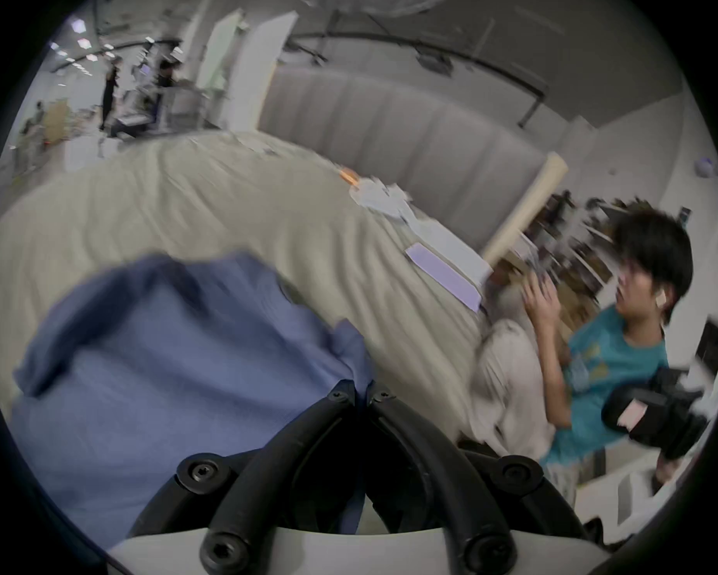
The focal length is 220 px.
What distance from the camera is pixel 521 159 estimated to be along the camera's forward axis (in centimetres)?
39.9

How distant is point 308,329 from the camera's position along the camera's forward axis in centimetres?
16.2

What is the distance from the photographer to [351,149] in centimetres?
61.2

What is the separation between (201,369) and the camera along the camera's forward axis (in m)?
0.130

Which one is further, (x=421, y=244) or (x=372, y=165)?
(x=372, y=165)

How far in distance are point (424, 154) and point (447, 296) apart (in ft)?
1.374

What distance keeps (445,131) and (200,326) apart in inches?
25.75

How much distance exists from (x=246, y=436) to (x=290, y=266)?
19.2 centimetres

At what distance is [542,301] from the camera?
369 mm

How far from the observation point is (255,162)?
477mm

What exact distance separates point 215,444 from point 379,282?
0.260 metres

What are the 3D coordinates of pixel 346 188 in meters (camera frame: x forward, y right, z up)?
(0.534, -0.031, 0.256)

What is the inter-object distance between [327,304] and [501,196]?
53.6 centimetres

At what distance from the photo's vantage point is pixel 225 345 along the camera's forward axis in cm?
14.5

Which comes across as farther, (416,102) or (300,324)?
(416,102)

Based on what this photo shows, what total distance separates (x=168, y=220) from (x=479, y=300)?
537 millimetres

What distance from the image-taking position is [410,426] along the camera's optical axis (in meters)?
0.067

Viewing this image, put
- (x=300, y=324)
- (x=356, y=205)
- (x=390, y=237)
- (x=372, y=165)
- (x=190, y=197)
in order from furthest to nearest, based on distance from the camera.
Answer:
(x=372, y=165) > (x=356, y=205) > (x=390, y=237) > (x=190, y=197) > (x=300, y=324)

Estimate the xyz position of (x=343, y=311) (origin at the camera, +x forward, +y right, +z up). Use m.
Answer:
(0.242, -0.017, -0.026)

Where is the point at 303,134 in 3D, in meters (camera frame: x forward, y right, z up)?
(0.660, -0.201, 0.552)

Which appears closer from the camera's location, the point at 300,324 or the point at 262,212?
the point at 300,324

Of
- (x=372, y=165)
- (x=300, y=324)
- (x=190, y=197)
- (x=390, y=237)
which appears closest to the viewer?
(x=300, y=324)

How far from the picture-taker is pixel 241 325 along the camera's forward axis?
6.41 inches
